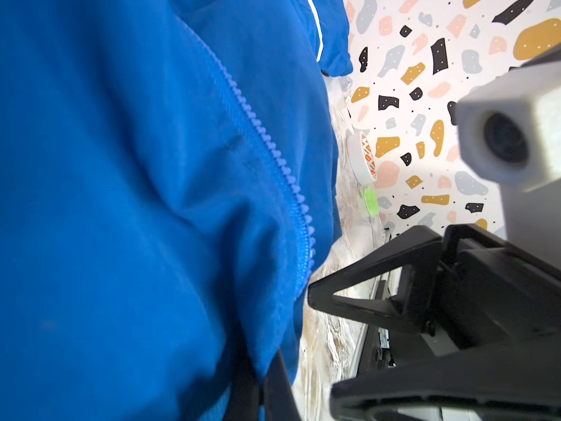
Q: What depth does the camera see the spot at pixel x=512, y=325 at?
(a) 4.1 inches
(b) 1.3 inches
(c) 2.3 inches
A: a
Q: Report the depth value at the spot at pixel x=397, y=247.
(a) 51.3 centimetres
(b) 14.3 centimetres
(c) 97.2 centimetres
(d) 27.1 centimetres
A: b
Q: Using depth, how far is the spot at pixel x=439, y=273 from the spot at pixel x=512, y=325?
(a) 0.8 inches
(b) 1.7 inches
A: b
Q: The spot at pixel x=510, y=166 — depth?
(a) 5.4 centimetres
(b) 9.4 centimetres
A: b
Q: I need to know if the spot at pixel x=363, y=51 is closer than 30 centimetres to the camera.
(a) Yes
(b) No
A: b
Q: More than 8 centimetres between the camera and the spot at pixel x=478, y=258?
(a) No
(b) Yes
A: b
